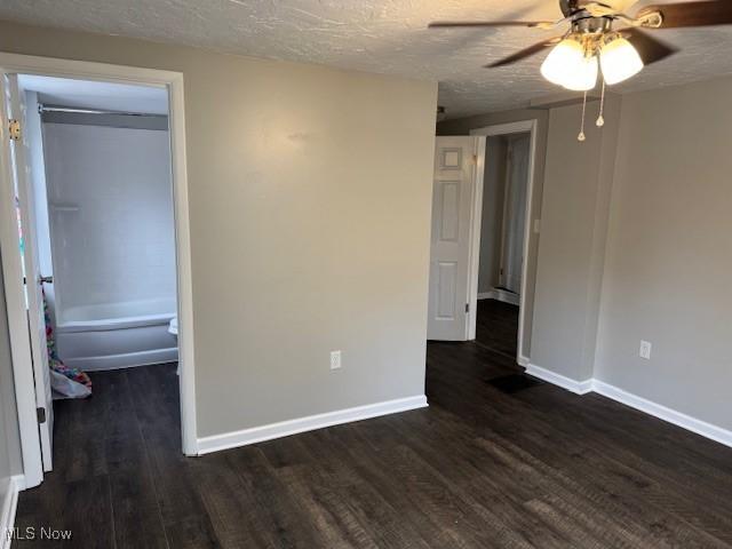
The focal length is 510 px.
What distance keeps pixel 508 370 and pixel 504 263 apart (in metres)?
2.78

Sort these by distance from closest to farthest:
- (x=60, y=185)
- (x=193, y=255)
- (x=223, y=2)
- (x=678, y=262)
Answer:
(x=223, y=2) → (x=193, y=255) → (x=678, y=262) → (x=60, y=185)

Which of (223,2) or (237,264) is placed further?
(237,264)

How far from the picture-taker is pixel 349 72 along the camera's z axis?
2.91m

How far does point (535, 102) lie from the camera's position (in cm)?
376

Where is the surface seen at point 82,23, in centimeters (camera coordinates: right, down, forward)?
(-120, -107, 216)

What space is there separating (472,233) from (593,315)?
4.82 feet

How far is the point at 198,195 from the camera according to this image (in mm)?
2631

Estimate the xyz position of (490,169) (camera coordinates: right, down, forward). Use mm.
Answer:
(1631, -1376, 6672)

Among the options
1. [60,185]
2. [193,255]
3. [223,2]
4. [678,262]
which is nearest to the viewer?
[223,2]

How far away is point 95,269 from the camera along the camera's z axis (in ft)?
14.9

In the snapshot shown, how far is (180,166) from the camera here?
2.56 metres

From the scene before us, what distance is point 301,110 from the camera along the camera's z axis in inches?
111

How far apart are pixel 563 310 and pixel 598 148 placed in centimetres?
120

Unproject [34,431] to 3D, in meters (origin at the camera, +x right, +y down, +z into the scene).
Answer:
(-1.62, 0.77, 2.48)

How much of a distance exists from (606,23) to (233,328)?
7.34 ft

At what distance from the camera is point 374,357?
331 cm

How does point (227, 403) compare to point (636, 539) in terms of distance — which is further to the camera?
point (227, 403)

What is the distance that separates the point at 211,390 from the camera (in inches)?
112

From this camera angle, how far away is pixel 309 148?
2.88 metres

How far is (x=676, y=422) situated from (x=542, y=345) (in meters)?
1.04

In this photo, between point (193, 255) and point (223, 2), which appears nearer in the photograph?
point (223, 2)

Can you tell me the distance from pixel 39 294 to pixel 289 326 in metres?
1.57
